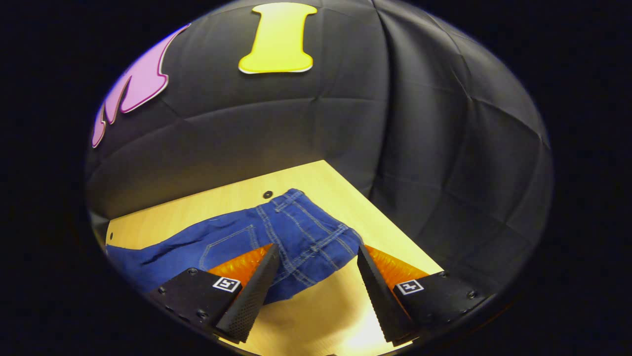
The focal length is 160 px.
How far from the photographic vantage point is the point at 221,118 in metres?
0.251

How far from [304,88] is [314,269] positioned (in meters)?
0.378

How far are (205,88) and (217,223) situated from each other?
0.957 feet

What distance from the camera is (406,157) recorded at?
1.509 ft

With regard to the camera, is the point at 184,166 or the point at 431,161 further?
the point at 431,161

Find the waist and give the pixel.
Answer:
(306,232)

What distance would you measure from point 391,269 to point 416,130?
475 mm

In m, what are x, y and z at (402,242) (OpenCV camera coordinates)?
(0.153, 0.123, 0.235)

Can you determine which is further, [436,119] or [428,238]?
[428,238]

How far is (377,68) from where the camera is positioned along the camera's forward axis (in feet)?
1.022

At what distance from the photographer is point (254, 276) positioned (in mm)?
83

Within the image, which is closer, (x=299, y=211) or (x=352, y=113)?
(x=299, y=211)

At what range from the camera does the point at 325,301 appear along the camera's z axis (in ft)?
0.490

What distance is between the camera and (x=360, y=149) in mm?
497

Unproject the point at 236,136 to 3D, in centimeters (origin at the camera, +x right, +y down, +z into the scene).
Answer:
(-17.4, -11.2, 29.9)

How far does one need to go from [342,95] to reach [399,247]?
40.2cm

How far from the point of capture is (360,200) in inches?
13.51

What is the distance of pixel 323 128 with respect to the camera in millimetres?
395
